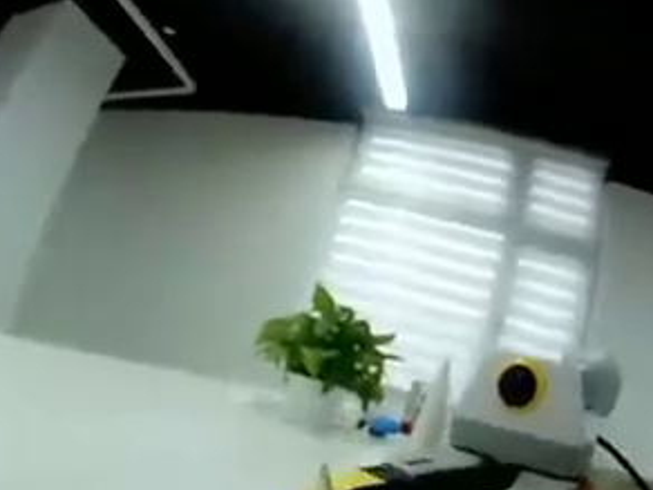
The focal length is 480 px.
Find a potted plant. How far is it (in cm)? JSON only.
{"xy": [332, 356], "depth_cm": 112.7}
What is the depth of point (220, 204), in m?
2.950
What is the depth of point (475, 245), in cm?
261.1
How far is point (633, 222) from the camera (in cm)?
236.1
